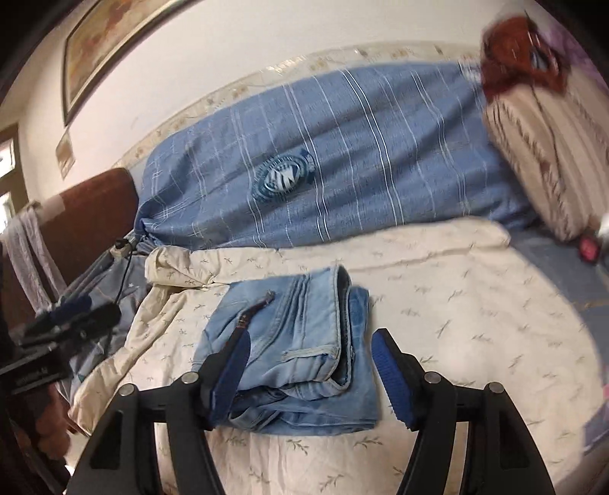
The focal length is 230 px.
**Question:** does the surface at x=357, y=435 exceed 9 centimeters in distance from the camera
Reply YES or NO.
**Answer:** YES

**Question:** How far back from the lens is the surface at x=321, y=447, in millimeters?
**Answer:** 178 millimeters.

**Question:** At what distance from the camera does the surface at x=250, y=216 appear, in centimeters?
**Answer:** 53.9 centimeters or so.

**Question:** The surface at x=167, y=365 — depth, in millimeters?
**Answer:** It's about 317 millimeters away.

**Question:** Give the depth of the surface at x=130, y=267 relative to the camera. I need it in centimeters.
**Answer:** I'd say 54.3 centimeters.

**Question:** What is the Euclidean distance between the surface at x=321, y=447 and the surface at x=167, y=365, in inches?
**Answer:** I'd say 11.3 inches.

